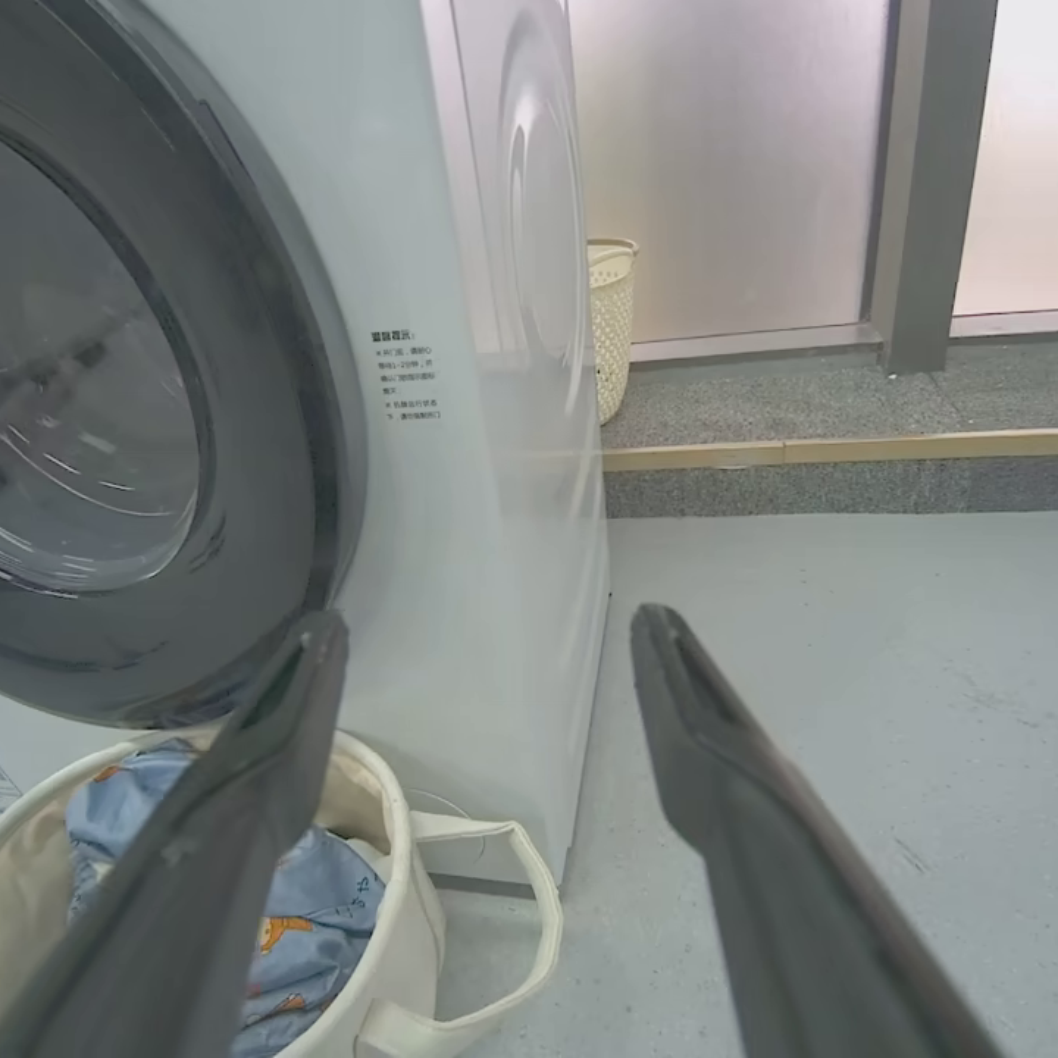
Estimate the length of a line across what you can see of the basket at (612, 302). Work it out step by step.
Real size ≈ 26.0 cm
Endpoints: (612, 240), (612, 418)
Apparent size = 418 − 240 = 178 px
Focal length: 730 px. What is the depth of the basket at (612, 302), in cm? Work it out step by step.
Depth = focal length × real size ÷ apparent size = 730 × 26.0 ÷ 178 = 106.6 cm
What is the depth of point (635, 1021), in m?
0.51
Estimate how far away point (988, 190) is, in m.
1.09
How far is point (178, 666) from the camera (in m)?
0.48
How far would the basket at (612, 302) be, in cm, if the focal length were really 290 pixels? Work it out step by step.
Depth = focal length × real size ÷ apparent size = 290 × 26.0 ÷ 178 = 42.4 cm
